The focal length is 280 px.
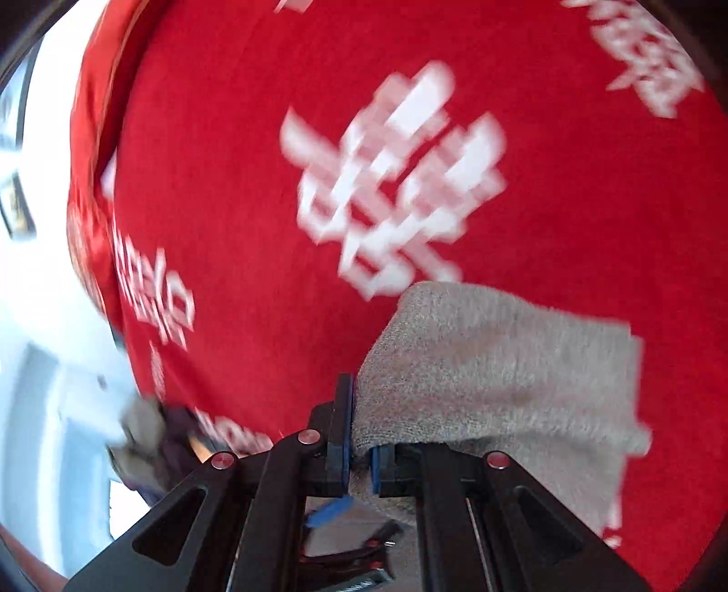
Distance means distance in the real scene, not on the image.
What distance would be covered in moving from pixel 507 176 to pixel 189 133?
368 millimetres

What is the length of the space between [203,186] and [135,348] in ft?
2.001

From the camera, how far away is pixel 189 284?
1.258 feet

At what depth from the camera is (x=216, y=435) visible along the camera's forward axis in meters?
0.738

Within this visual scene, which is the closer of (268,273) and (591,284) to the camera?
(591,284)

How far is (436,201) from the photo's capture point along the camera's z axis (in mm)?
230

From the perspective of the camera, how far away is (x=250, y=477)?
6.4 cm

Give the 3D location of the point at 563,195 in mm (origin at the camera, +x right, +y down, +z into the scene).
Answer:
(187, -106, 186)

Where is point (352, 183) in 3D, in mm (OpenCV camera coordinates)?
(-5, -120, 243)

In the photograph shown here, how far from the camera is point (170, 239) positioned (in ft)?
1.157

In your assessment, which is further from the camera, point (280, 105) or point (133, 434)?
point (133, 434)

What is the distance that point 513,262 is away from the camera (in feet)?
0.785

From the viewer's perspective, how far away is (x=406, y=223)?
24.9cm

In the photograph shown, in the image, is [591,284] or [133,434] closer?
[591,284]

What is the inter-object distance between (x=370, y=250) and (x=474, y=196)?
0.114 m

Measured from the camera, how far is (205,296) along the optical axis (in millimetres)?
381

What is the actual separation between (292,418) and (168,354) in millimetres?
334
